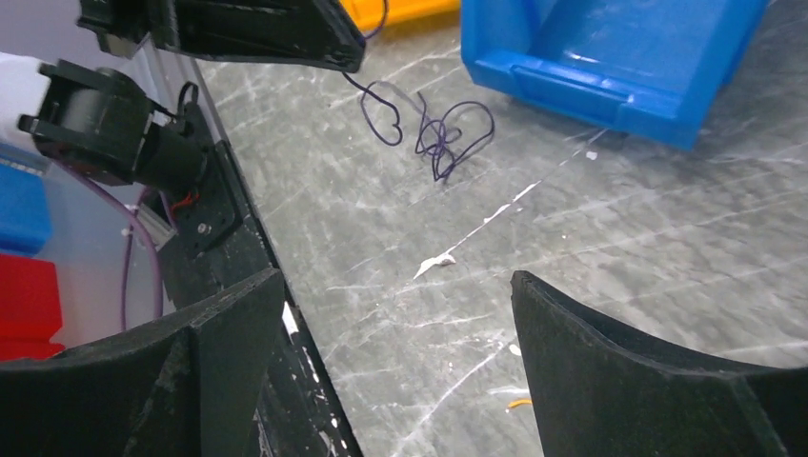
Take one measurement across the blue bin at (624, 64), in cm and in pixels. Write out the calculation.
Physical span ≈ 15.4 cm
Opposite edges: (470, 74), (732, 74)
Span in the image = 732 − 470 = 262 px
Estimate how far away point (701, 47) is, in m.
0.271
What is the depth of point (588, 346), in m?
0.084
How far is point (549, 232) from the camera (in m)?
0.282
